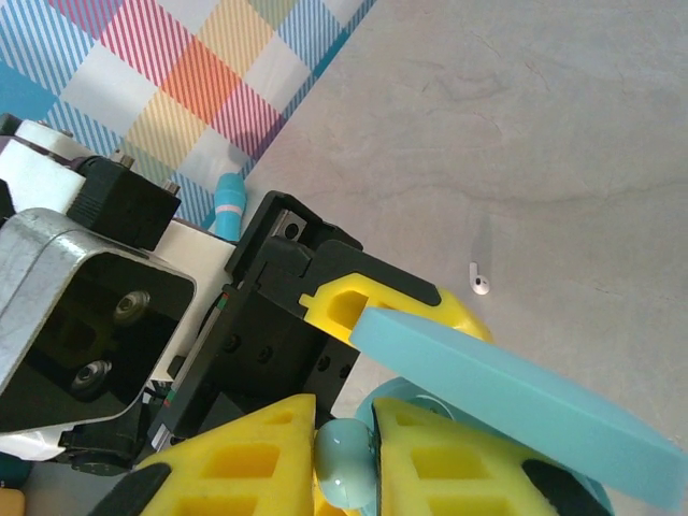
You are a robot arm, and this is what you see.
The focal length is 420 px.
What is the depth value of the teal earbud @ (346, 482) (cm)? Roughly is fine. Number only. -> 8
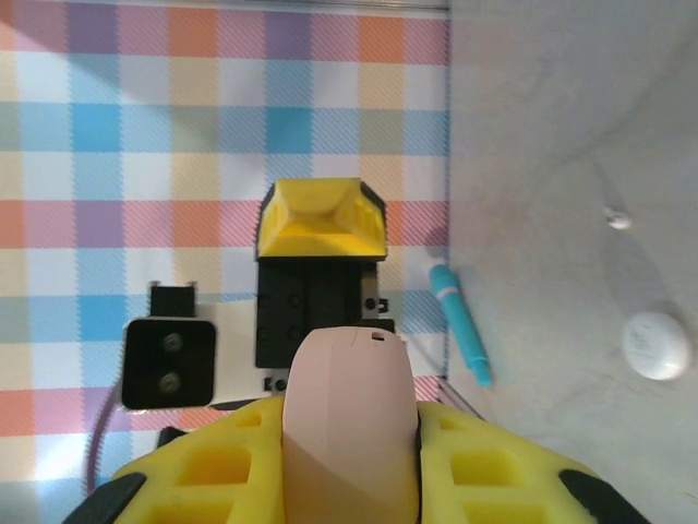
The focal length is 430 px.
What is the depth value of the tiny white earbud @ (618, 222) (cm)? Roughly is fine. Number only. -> 35
